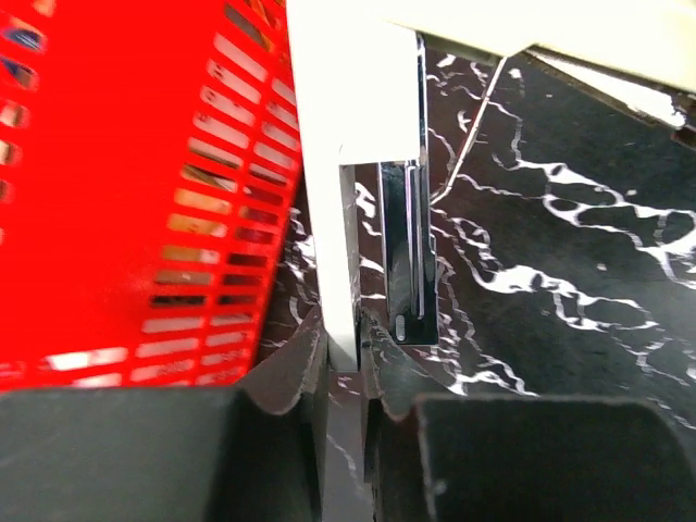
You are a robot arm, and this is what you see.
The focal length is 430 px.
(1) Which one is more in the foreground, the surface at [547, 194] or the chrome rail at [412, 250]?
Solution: The closer one is the chrome rail at [412, 250].
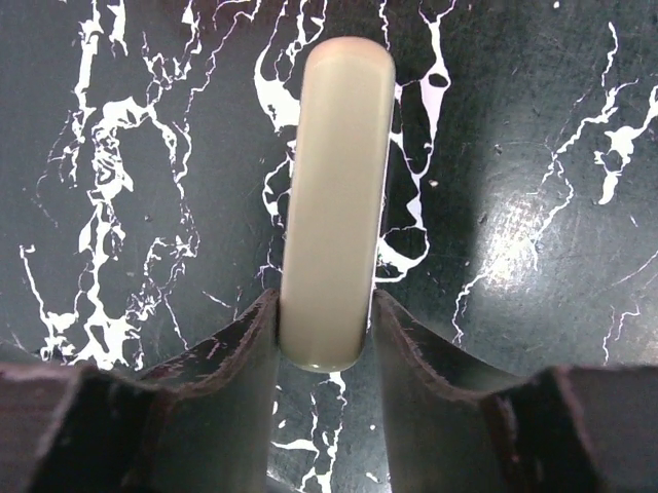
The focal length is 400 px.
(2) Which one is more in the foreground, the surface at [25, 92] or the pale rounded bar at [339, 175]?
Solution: The closer one is the pale rounded bar at [339, 175].
